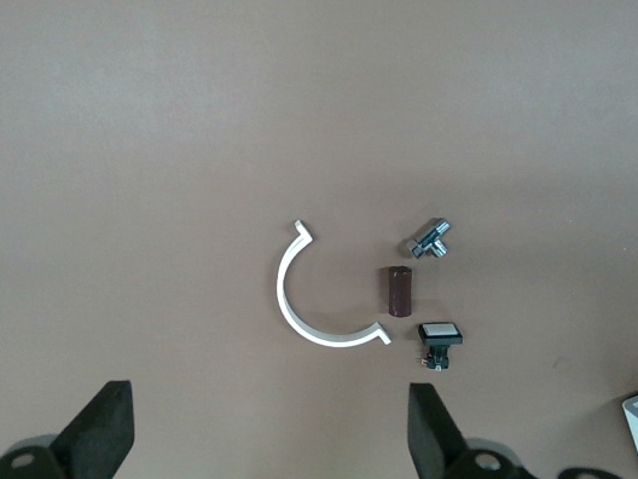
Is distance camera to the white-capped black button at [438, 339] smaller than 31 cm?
No.

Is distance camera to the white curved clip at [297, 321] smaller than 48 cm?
No.

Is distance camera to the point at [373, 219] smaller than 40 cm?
No.

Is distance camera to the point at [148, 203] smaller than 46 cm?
No.

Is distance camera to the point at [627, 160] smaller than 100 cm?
Yes.

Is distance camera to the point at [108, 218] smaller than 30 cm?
No.

